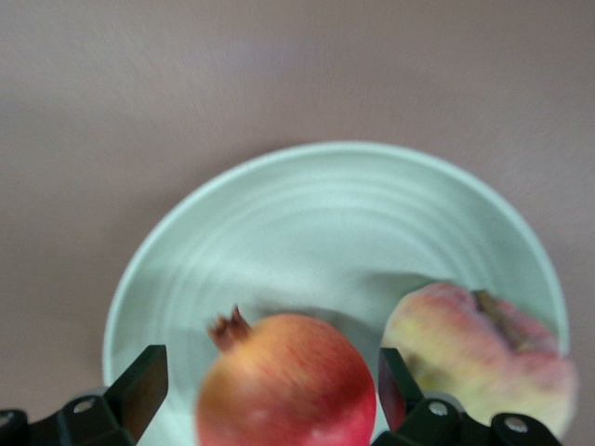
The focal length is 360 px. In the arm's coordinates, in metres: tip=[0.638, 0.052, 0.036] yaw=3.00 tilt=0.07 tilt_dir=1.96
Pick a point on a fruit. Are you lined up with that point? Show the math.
Fruit: at (288, 381)
Where the gripper would land: (276, 355)
Gap right in the image ≈ 0.005 m
Gap up in the image ≈ 0.001 m
Image right, in the arm's axes = (cos(yaw), sin(yaw)) = (cos(3.00), sin(3.00)) = (-0.990, 0.141)
Image up, in the arm's axes = (-sin(yaw), cos(yaw)) = (-0.141, -0.990)
Move = gap right × image right + gap up × image up = 0.005 × (-0.990, 0.141) + 0.001 × (-0.141, -0.990) = (-0.005, 0.000) m
New position = tip + move = (0.638, 0.052) + (-0.005, 0.000) = (0.633, 0.052) m
Distance to move = √((-0.005)² + 0.000²) = 0.005 m
Lined up (within 0.02 m)? 0.005 < 0.02, so yes
